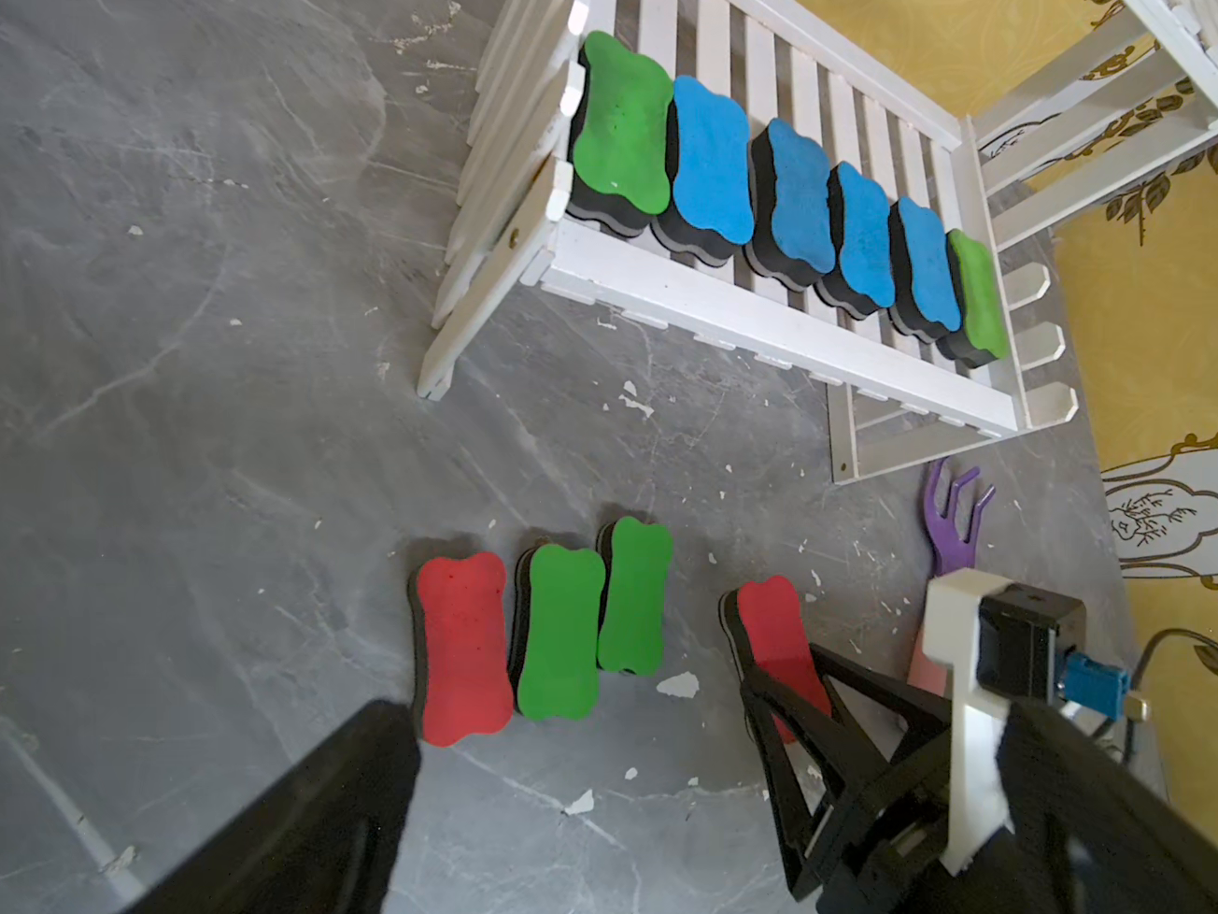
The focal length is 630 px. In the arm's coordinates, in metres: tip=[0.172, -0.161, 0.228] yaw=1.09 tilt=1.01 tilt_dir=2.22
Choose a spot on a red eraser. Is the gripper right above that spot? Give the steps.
Red eraser: at (460, 616)
Going straight down, the gripper lands at: (398, 693)
Gap right in the image ≈ 0.017 m
Gap up in the image ≈ 0.029 m
Image right, in the arm's axes = (cos(yaw), sin(yaw)) = (cos(1.09), sin(1.09)) = (0.462, 0.887)
Image up, in the arm's axes = (-sin(yaw), cos(yaw)) = (-0.887, 0.462)
Move = gap right × image right + gap up × image up = 0.017 × (0.462, 0.887) + 0.029 × (-0.887, 0.462) = (-0.018, 0.028) m
Goal = tip + move = (0.172, -0.161) + (-0.018, 0.028) = (0.154, -0.133) m
Distance to move = √((-0.018)² + 0.028²) = 0.033 m
Lined up (within 0.02 m)? 0.033 ≥ 0.02, so no
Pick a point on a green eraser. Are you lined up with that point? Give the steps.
Green eraser: at (634, 546)
Going straight down, the gripper lands at: (398, 693)
Gap right in the image ≈ 0.101 m
Gap up in the image ≈ 0.065 m
Image right, in the arm's axes = (cos(yaw), sin(yaw)) = (cos(1.09), sin(1.09)) = (0.462, 0.887)
Image up, in the arm's axes = (-sin(yaw), cos(yaw)) = (-0.887, 0.462)
Move = gap right × image right + gap up × image up = 0.101 × (0.462, 0.887) + 0.065 × (-0.887, 0.462) = (-0.011, 0.120) m
Goal = tip + move = (0.172, -0.161) + (-0.011, 0.120) = (0.161, -0.041) m
Distance to move = √((-0.011)² + 0.120²) = 0.121 m
Lined up (within 0.02 m)? 0.121 ≥ 0.02, so no
